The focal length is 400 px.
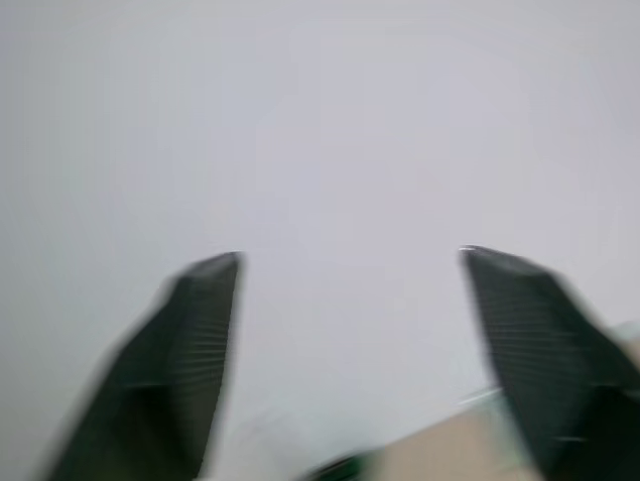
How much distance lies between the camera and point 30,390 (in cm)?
86.2

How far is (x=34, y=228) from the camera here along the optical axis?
0.783 metres

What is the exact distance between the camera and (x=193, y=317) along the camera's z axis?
0.069 meters

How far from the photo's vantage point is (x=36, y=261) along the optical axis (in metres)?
0.796

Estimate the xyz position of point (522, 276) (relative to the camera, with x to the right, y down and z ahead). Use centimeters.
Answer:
(3.9, 0.7, 7.8)

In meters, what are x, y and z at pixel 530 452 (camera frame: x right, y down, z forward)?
(0.040, 0.040, 0.076)

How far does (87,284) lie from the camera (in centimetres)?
77.9

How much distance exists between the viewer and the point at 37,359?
839mm

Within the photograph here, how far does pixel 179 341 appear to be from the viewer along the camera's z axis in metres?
0.065

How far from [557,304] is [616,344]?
10mm

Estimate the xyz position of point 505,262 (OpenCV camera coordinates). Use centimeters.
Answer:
(4.0, 0.5, 8.6)

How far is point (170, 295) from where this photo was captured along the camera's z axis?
0.076 m

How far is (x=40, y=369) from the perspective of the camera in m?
0.842
